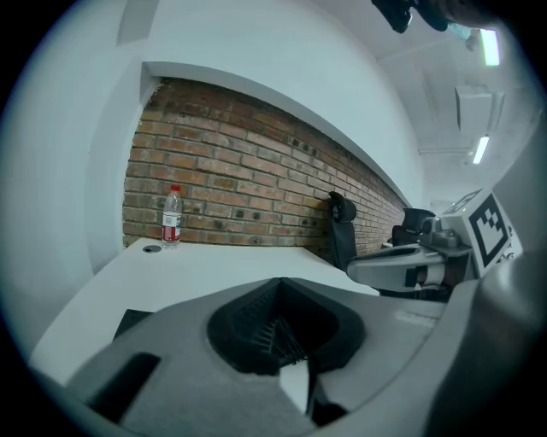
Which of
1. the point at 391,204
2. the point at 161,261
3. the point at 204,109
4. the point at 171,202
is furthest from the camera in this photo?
the point at 391,204

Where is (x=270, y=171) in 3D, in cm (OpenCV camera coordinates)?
(-3.0, -20.7, 58.8)

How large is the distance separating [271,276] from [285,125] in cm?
68.0

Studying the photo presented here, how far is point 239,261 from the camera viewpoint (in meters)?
0.433

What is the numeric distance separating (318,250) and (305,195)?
0.373 m

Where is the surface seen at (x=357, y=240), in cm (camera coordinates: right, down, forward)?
(71.4, 21.5, 103.0)

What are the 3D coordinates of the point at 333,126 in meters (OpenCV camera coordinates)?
(0.283, -0.447, 0.541)

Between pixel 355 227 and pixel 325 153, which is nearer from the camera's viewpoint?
pixel 325 153

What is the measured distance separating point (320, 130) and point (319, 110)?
5.39 inches

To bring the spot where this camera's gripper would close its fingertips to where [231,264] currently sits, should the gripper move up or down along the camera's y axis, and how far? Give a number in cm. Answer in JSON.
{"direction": "down", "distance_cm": 10.7}

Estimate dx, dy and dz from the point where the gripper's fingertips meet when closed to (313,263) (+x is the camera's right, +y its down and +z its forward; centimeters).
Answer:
(15.0, 15.2, 42.3)

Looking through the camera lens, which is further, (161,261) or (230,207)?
(230,207)

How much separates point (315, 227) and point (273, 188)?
14.27 inches

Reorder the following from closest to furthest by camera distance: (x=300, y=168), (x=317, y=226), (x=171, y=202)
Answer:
(x=171, y=202)
(x=300, y=168)
(x=317, y=226)

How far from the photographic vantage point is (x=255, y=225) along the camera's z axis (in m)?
0.594

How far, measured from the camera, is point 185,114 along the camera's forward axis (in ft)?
1.252

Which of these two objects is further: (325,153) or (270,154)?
(325,153)

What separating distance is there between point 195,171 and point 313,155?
1.971 ft

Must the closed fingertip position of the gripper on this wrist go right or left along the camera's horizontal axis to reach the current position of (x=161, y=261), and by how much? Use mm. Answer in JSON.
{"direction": "left", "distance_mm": 350}

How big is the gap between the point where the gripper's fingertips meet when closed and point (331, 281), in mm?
383

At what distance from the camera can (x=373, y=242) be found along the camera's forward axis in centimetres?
121.8

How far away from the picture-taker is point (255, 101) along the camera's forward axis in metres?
0.488

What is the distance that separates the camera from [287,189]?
2.106ft

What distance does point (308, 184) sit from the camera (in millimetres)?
697

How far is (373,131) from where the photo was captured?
712 mm

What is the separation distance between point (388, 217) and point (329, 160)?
1.317 m

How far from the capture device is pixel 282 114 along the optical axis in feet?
1.837
